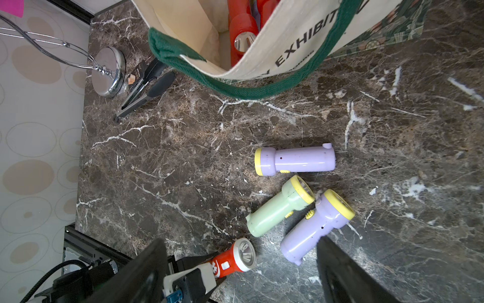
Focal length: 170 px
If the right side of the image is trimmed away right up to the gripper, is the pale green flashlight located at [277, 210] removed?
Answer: Yes.
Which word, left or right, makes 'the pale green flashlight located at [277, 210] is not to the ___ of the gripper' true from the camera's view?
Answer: Left.
